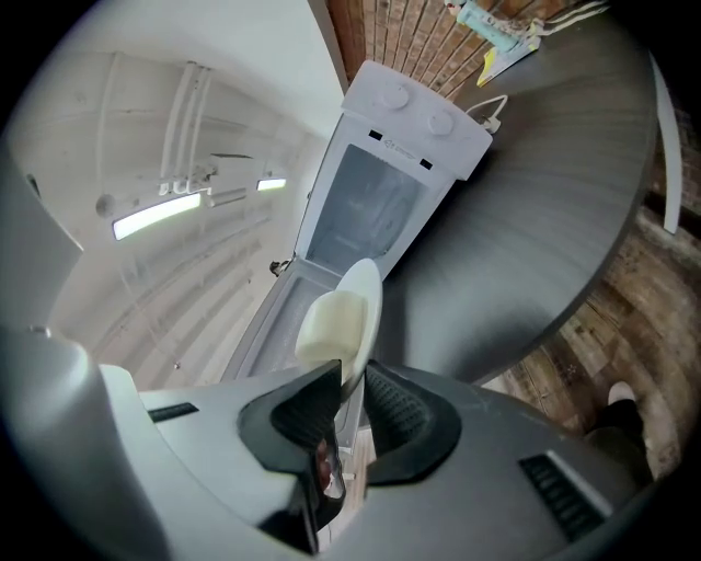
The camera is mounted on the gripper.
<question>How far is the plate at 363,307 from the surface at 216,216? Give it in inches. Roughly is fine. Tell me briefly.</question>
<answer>156 inches or so.</answer>
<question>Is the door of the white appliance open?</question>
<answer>Yes, the door of the appliance is open.</answer>
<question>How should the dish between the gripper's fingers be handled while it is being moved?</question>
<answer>It should be gripped firmly at the rim and kept level so that nothing slides off.</answer>
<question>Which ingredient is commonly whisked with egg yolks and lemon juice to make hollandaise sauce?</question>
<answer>Melted butter</answer>
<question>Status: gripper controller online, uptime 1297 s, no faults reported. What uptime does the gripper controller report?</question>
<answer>1297 s</answer>
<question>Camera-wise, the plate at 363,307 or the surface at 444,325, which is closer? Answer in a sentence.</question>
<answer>The plate at 363,307 is nearer the lens.</answer>
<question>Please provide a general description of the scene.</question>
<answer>A gripper with dark fingers holds a white plate and a cream-coloured rounded item in front of a white kitchen appliance. The appliance stands on a dark tabletop near a brick wall. Bright ceiling lights and a wood-patterned floor are also visible.</answer>
